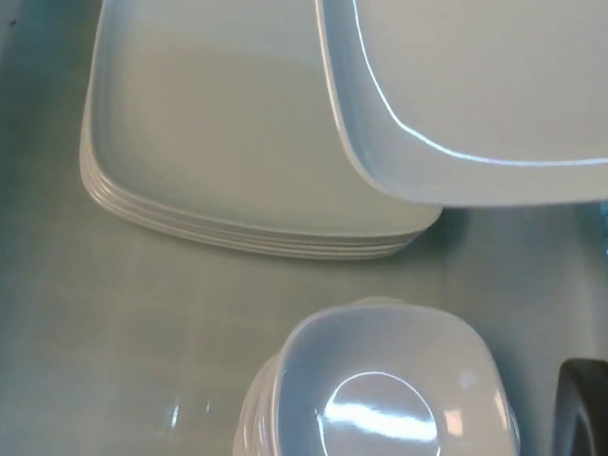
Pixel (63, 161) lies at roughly 48.0 centimetres from the camera.
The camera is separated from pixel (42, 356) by 42.1 centimetres.
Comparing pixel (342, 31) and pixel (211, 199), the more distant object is pixel (211, 199).
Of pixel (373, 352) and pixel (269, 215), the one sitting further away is pixel (269, 215).
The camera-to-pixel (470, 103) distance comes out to 30.1 centimetres.
